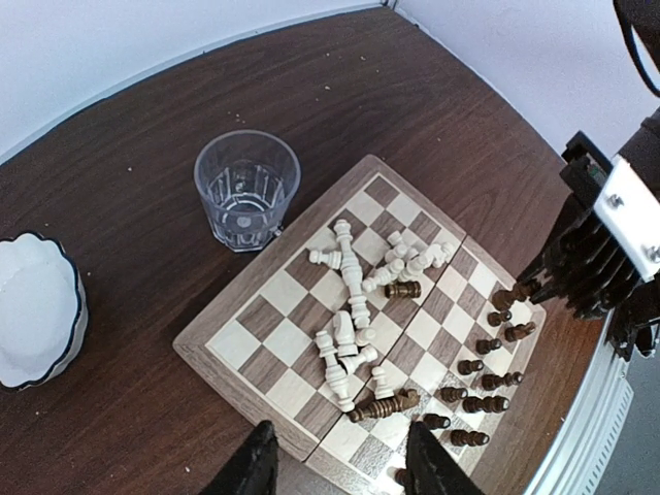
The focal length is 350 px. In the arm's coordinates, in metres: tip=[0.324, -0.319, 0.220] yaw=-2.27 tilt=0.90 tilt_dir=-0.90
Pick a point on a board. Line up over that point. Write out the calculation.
Board: at (251, 345)
Going straight down, the gripper lands at: (285, 420)
Error right in the image ~ -0.031 m
Error up in the image ~ 0.059 m
Image right, in the arm's axes = (cos(yaw), sin(yaw)) = (cos(-2.27), sin(-2.27)) = (-0.644, -0.765)
Image up, in the arm's axes = (-sin(yaw), cos(yaw)) = (0.765, -0.644)
Move = error right * image right + error up * image up = -0.031 * (-0.644, -0.765) + 0.059 * (0.765, -0.644) = (0.065, -0.014) m
New position = tip + move = (0.324, -0.319) + (0.065, -0.014) = (0.389, -0.333) m
Length of the move = sqrt(0.065**2 + (-0.014)**2) = 0.066 m
Lined up already (within 0.02 m)? 0.066 >= 0.02, so no
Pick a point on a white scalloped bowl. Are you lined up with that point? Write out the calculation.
White scalloped bowl: at (42, 293)
Going straight down, the gripper lands at: (285, 420)
Error right in the image ~ -0.242 m
Error up in the image ~ 0.079 m
Image right, in the arm's axes = (cos(yaw), sin(yaw)) = (cos(-2.27), sin(-2.27)) = (-0.644, -0.765)
Image up, in the arm's axes = (-sin(yaw), cos(yaw)) = (0.765, -0.644)
Move = error right * image right + error up * image up = -0.242 * (-0.644, -0.765) + 0.079 * (0.765, -0.644) = (0.216, 0.134) m
New position = tip + move = (0.324, -0.319) + (0.216, 0.134) = (0.540, -0.185) m
Length of the move = sqrt(0.216**2 + 0.134**2) = 0.254 m
Lined up (within 0.02 m)? 0.254 >= 0.02, so no
